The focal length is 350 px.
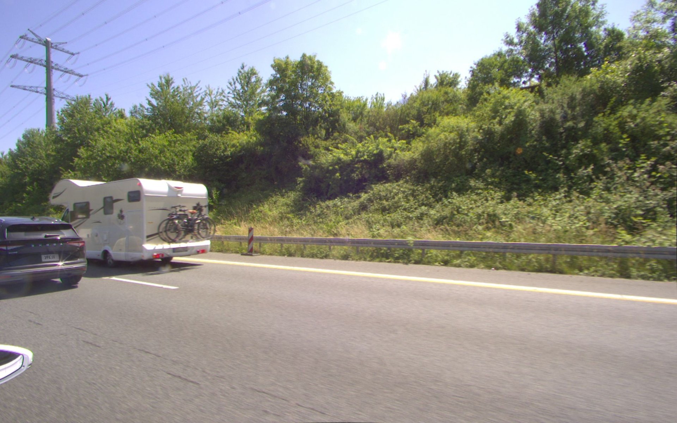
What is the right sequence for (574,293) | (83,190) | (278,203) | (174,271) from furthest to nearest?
(278,203) → (83,190) → (174,271) → (574,293)

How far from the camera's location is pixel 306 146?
24.2 m

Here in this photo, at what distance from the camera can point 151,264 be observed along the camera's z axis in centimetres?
1205

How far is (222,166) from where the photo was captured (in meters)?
27.1

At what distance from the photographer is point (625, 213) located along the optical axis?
11.5 meters

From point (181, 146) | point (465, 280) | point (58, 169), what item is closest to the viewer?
point (465, 280)

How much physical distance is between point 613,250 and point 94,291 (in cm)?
1291

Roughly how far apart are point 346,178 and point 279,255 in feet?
22.7

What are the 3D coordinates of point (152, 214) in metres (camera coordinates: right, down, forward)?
(-5.45, -0.10, 10.11)

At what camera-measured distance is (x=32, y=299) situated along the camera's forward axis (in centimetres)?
671

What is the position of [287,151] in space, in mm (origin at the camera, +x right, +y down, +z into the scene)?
(-3885, -4876, 26383)

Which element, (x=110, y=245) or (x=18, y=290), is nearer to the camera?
(x=18, y=290)

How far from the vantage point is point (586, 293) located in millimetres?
7053

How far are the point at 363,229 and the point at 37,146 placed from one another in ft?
198

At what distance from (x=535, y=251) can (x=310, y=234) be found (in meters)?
9.93

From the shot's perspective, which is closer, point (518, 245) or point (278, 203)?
point (518, 245)

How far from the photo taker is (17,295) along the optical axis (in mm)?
7088

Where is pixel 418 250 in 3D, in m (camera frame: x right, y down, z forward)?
(2.96, 1.18, 12.84)

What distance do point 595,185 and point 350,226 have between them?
1004 centimetres

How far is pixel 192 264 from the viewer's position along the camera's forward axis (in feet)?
39.5

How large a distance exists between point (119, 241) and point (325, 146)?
590 inches

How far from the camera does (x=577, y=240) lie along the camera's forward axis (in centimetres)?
1035

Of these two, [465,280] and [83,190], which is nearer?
[465,280]
